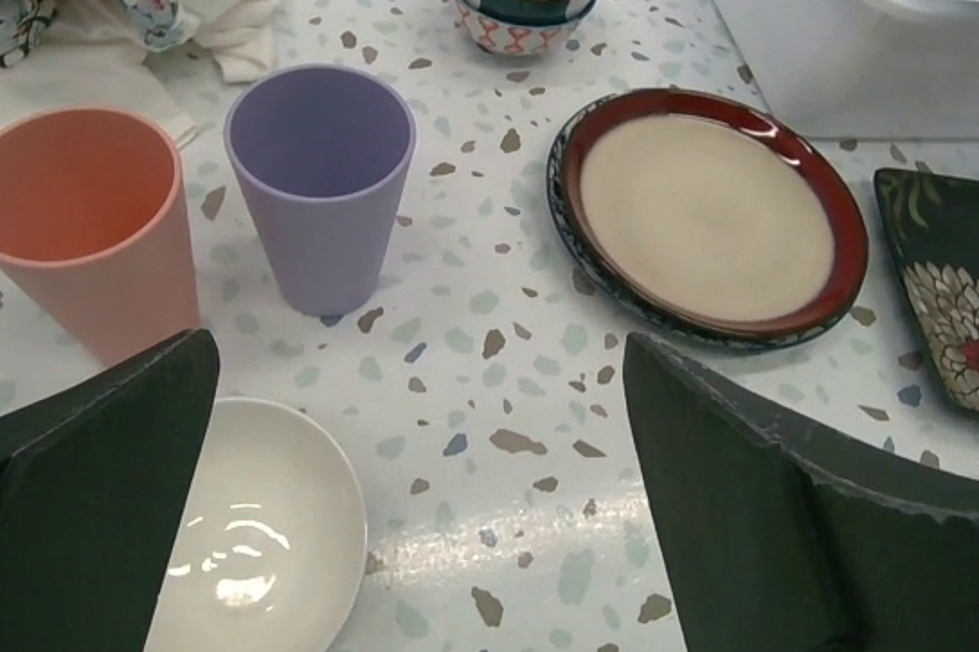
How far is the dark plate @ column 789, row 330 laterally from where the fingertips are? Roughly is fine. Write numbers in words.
right: twenty centimetres
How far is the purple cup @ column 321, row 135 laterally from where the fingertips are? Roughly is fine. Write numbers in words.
left: six centimetres
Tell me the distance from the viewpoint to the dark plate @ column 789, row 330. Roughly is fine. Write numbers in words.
forty centimetres
